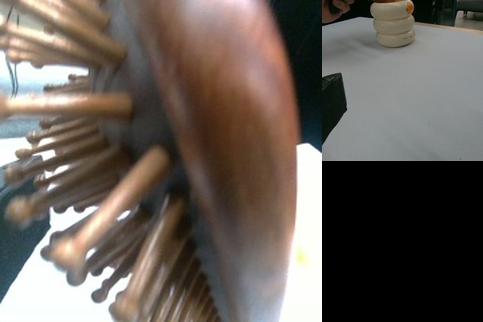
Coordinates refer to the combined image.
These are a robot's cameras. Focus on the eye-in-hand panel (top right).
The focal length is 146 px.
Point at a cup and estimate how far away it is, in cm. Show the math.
Position in the image: (394, 25)
Edges: (373, 24), (414, 22)
Apparent size = √((414 - 373)² + (24 - 22)²) = 41 px
Actual size ≈ 9.8 cm
Distance = focal length × actual size / apparent size = 146 × 9.8 / 41 = 34.9 cm
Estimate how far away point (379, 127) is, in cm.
16.8
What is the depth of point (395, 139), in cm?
15.4
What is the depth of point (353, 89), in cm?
23.3
